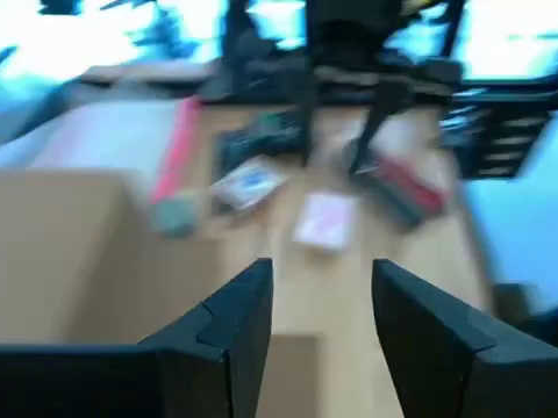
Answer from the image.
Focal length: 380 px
Compute the norm of the vector from the spot at (383, 358) to the spot at (224, 45). (Unit: centimetres)
Approx. 54.4cm
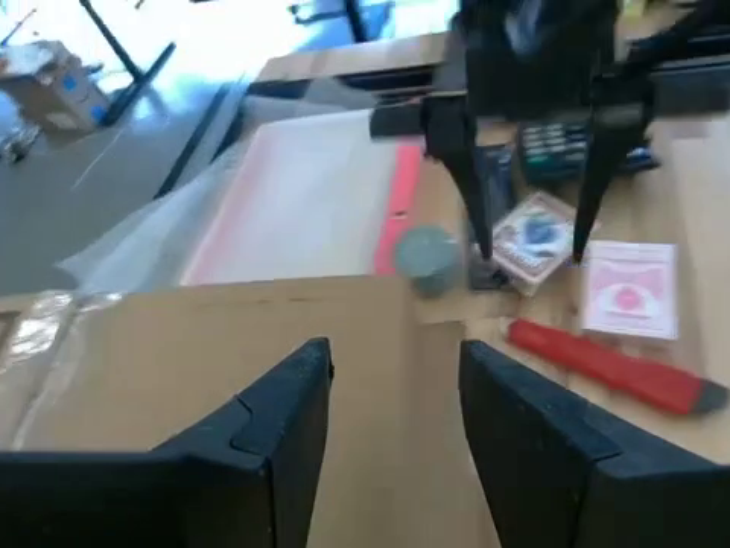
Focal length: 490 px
Compute the norm of the vector from the spot at (377, 195) to the spot at (213, 256). (Unit: centimetres)
Approx. 20.4cm
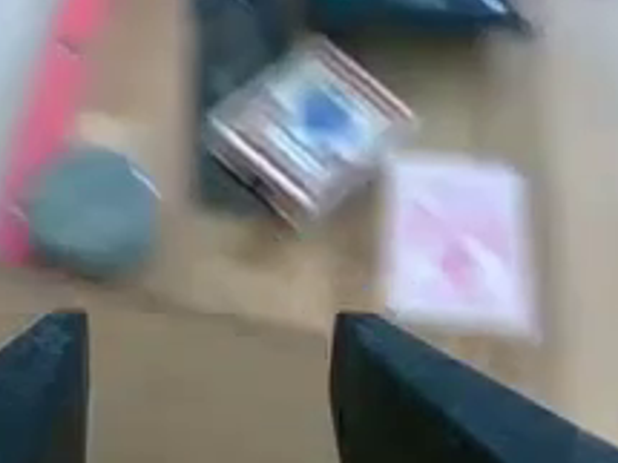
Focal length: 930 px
Compute the norm of the vector from the spot at (547, 358) to the spot at (311, 199). (Unit: centimetres)
Approx. 13.3cm
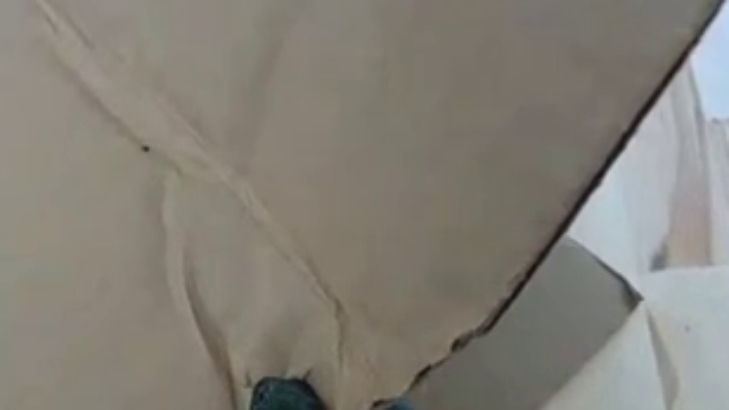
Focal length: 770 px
Compute the norm of the vector from the spot at (699, 124) to the spot at (642, 261). (Unit: centimetres)
Approx. 7.6cm
